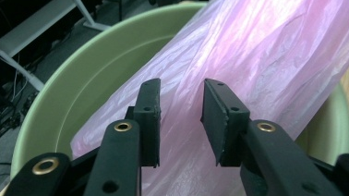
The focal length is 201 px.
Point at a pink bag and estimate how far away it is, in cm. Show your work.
Position in the image: (266, 52)
Endpoints: (175, 37), (299, 132)
Size in the image = √((299 - 175)² + (132 - 37)²) = 156 px
Physical size ≈ 10.2 cm
Distance from the camera = focal length × physical size / size in the image = 201 × 10.2 / 156 = 13.1 cm
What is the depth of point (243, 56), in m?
0.127
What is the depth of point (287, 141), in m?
0.065
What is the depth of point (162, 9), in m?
0.209
